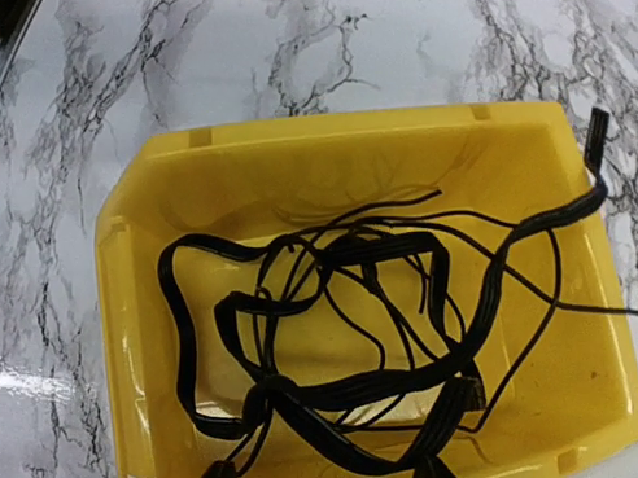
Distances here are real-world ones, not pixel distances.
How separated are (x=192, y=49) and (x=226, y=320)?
0.15 metres

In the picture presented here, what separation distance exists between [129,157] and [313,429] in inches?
6.53

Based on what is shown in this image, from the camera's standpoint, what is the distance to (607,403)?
113 mm

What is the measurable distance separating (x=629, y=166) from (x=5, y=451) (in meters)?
0.38

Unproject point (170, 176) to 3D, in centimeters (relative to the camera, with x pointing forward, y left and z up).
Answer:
(13.3, 4.6, 2.0)

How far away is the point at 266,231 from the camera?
0.19 m

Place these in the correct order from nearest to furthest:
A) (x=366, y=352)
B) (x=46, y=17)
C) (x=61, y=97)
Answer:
(x=366, y=352) < (x=61, y=97) < (x=46, y=17)

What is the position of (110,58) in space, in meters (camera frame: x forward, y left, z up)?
(0.229, 0.122, 0.106)

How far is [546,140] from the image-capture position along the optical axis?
5.37 inches

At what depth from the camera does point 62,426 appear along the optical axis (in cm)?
16.9

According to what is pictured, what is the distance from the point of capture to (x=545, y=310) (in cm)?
14.7

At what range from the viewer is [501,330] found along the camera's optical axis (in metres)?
0.18

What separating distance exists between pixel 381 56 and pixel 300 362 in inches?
6.66

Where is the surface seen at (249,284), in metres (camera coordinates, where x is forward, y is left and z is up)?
(0.192, 0.030, -0.020)

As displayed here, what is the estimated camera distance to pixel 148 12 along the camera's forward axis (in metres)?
0.24

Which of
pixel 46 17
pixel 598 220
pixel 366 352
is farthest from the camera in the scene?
pixel 46 17

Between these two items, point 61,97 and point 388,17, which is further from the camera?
point 388,17

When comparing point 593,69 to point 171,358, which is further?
point 593,69

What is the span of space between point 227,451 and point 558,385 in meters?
0.13

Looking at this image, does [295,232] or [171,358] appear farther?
[295,232]

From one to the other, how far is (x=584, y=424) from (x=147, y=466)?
143 millimetres

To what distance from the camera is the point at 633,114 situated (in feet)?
0.79

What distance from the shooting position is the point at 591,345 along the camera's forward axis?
0.12 metres
